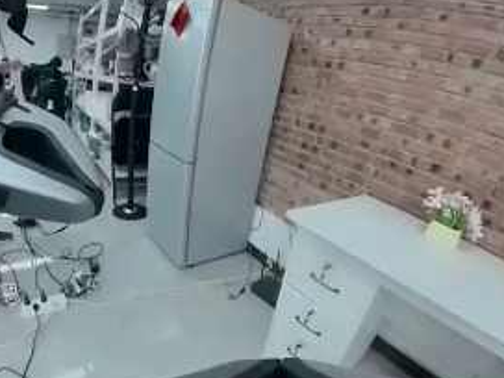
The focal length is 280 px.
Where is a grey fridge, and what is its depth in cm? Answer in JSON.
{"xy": [214, 134], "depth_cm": 143.5}
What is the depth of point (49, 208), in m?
0.154
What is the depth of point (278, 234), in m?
1.866
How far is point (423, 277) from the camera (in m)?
0.733
